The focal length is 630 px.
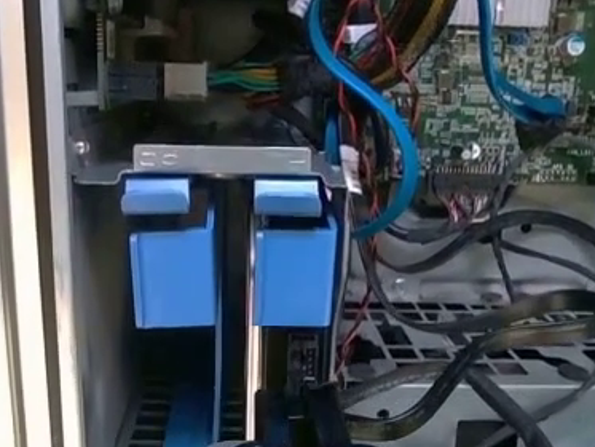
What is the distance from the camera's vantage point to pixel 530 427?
0.239 m

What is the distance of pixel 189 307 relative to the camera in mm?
165

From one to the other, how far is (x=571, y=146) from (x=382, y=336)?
13.0 centimetres

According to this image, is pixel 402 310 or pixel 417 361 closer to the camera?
pixel 417 361

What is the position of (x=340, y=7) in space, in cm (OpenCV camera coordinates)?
(1.7, -8.6, 25.2)

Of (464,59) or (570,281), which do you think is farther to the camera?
(570,281)

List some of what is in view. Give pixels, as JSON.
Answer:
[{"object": "blue cable", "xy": [370, 99]}]

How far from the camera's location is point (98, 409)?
191 millimetres

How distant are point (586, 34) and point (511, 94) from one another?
0.143ft

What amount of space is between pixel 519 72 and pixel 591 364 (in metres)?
0.131

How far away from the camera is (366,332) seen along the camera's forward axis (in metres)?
0.281

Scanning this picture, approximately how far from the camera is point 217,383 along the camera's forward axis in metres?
0.206

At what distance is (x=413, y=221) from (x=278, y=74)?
0.116 meters

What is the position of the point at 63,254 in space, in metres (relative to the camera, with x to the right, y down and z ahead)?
(-0.056, 0.007, 0.147)

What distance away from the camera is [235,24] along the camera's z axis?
27.9 cm

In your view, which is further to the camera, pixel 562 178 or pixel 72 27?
pixel 562 178

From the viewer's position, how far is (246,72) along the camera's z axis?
225 millimetres

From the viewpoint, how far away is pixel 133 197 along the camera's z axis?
0.499 feet
